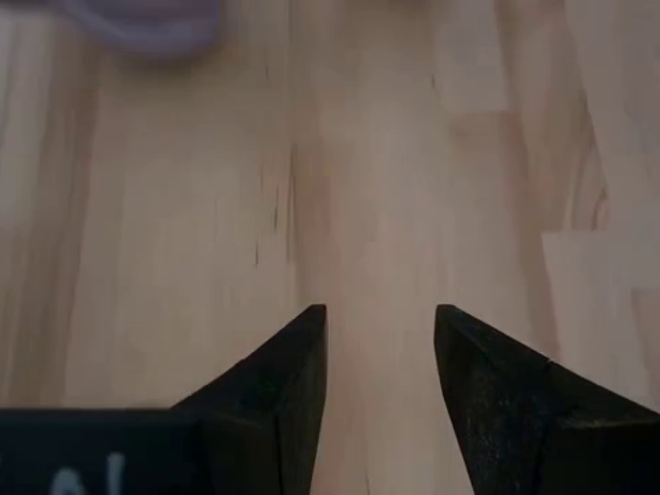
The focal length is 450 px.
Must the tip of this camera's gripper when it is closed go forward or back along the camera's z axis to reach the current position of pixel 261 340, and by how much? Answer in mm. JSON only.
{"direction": "forward", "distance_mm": 121}

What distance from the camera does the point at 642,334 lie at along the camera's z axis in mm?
238

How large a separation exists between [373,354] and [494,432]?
15.8 centimetres

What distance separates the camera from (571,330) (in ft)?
0.777

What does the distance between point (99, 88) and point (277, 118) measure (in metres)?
0.104

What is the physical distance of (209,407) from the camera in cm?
6.1

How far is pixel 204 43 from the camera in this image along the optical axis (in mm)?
240

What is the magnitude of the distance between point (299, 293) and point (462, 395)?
0.512 feet

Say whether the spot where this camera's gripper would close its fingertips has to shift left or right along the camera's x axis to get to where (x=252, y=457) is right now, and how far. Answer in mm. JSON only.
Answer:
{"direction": "left", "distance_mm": 23}

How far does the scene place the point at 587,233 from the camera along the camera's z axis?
0.827 feet

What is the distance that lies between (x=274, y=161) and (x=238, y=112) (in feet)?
0.124

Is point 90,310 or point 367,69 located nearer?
point 90,310

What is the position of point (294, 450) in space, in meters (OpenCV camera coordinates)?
(-0.005, 0.031, 0.068)

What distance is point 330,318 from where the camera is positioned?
23.4 centimetres

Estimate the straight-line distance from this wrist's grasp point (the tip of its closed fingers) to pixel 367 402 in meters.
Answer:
0.129

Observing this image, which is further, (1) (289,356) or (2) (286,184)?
(2) (286,184)

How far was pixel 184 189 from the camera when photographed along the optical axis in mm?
249

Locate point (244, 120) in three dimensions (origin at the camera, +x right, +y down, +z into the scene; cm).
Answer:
(-5.0, -7.4, 26.1)

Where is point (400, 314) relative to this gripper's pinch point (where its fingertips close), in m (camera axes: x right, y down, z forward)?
(0.023, 0.015, 0.127)

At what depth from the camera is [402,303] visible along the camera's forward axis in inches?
9.35

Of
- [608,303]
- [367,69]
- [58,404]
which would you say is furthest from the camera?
[367,69]

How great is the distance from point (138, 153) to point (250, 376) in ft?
0.718

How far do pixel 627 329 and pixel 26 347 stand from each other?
0.316m

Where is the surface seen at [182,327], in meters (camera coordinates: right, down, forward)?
(-0.075, 0.041, 0.230)

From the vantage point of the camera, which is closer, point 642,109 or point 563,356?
point 563,356

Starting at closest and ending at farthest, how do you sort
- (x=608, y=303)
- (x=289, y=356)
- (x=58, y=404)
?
(x=289, y=356) < (x=58, y=404) < (x=608, y=303)

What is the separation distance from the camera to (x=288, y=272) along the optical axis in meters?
0.239
